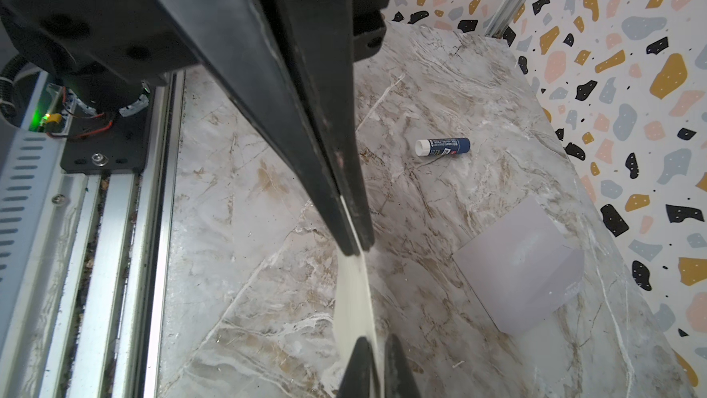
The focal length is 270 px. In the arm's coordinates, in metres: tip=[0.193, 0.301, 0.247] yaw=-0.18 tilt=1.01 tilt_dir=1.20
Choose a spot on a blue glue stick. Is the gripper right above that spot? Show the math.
Blue glue stick: at (442, 147)
Where the gripper would land: (312, 357)
Offset right in the image ≈ 0.175 m
Offset up in the image ≈ 0.282 m
Image right, in the arm's axes = (cos(yaw), sin(yaw)) = (cos(-0.18), sin(-0.18)) = (0.984, -0.179)
Image up, in the arm's axes = (-sin(yaw), cos(yaw)) = (0.179, 0.984)
Move = offset right × image right + offset up × image up = 0.175 × (0.984, -0.179) + 0.282 × (0.179, 0.984) = (0.223, 0.246) m
Target = tip + move = (0.193, 0.301) + (0.223, 0.246) = (0.416, 0.547) m
Distance to move = √(0.223² + 0.246²) = 0.332 m
Lined up (within 0.02 m)? 0.332 ≥ 0.02, so no
